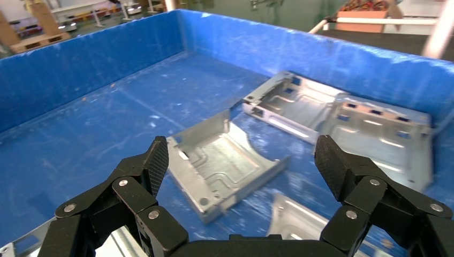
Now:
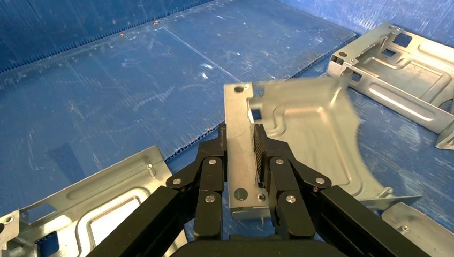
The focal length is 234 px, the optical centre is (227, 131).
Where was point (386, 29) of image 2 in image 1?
[281, 75]
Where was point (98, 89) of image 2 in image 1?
[66, 146]
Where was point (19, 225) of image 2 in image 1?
[13, 253]
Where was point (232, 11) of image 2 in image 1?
[175, 69]
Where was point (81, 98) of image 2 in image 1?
[52, 154]
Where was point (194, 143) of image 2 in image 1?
hidden
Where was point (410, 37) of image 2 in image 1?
[300, 79]
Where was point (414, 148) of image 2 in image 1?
[299, 157]
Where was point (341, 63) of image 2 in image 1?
[249, 104]
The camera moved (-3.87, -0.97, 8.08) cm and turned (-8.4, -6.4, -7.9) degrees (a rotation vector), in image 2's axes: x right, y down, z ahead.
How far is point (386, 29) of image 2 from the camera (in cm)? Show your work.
Same point in image 1: (281, 75)
Lens distortion: small
Without the rotation = (281, 75) rotated by (8.4, 6.4, 7.9) degrees = (323, 45)
Disparity in x = 323 - 386 = -63 px
Pixels from centre = 323 - 227 = 96 px
Depth = (focal length * move right - pixels from centre * move ahead) / disparity = (234 * (-3.87) - 96 * 8.08) / (-63) = (-905.58 - 775.68) / (-63) = -1681.26 / (-63) = 26.7 cm
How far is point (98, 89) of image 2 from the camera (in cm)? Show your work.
Same point in image 1: (66, 146)
Lens distortion: small
Without the rotation = (66, 146) rotated by (8.4, 6.4, 7.9) degrees = (103, 93)
Disparity in x = 103 - 98 = 5 px, too small to triangulate
Depth by eye ~ 24.9 cm
